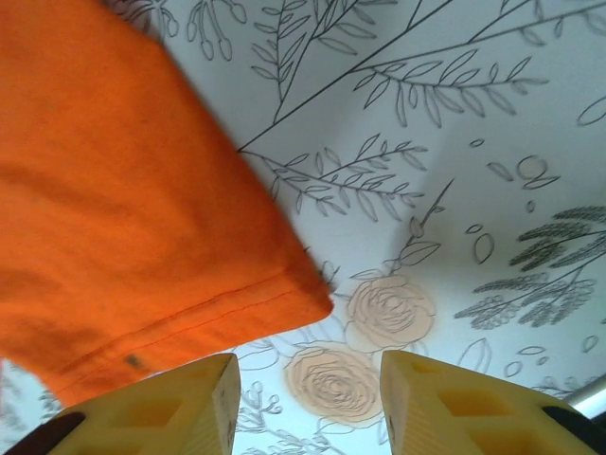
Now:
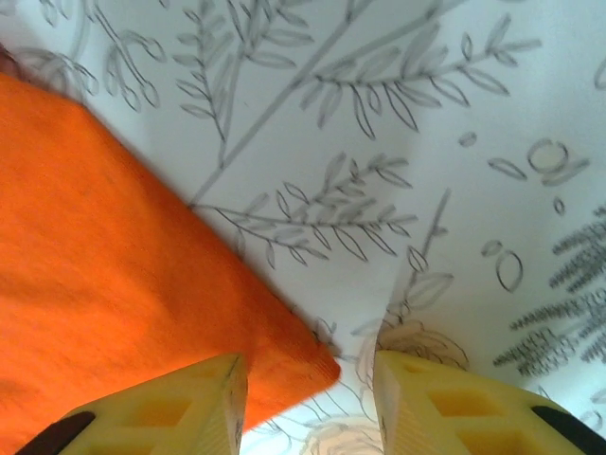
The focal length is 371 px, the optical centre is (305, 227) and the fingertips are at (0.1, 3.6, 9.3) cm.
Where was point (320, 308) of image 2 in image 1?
[330, 252]
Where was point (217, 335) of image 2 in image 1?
[237, 261]
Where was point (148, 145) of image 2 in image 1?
[213, 91]
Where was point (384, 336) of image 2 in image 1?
[376, 282]
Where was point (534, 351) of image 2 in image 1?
[486, 311]
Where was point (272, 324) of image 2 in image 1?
[286, 259]
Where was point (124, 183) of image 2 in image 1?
[184, 120]
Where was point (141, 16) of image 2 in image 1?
out of view
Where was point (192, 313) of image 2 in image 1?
[220, 239]
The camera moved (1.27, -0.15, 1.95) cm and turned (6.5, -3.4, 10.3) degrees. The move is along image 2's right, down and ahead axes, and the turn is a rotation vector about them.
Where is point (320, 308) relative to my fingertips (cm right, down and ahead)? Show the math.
In image 1: (330, 252)
Lens distortion: small
With the camera's turn undone = (330, 252) rotated by (-6.5, 3.4, -10.3) degrees = (361, 288)
Parallax in x = 361 - 320 = 41 px
Pixels from centre = 361 - 305 = 56 px
Depth = (focal length * move right - pixels from centre * move ahead) / parallax = (371 * 1.27 - 56 * 1.95) / 41 = (471.17 - 109.2) / 41 = 361.97 / 41 = 8.8 cm
Right of the camera = (x - centre x) * depth / focal length = (320 - 305) * 8.8 / 371 = 0.4 cm
Down from the camera = (y - centre y) * depth / focal length = (308 - 227) * 8.8 / 371 = 1.9 cm
Offset = (right, down, depth) - fingertips = (0.4, 1.9, 8.8) - (0.1, 3.6, 9.3) = (0.3, -1.7, -0.5) cm
Is that point where the fingertips would close? maybe
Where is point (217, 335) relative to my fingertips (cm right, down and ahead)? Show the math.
In image 1: (237, 261)
Lens distortion: small
With the camera's turn undone = (237, 261) rotated by (-6.5, 3.4, -10.3) degrees = (269, 313)
Parallax in x = 269 - 217 = 52 px
Pixels from centre = 269 - 305 = -36 px
Depth = (focal length * move right - pixels from centre * move ahead) / parallax = (371 * 1.27 - (-36) * 1.95) / 52 = (471.17 - (-70.2)) / 52 = 541.37 / 52 = 10.4 cm
Right of the camera = (x - centre x) * depth / focal length = (217 - 305) * 10.4 / 371 = -2.5 cm
Down from the camera = (y - centre y) * depth / focal length = (335 - 227) * 10.4 / 371 = 3.0 cm
Offset = (right, down, depth) - fingertips = (-2.5, 3.0, 10.4) - (0.1, 3.6, 9.3) = (-2.6, -0.6, 1.1) cm
Is that point where the fingertips would close? maybe
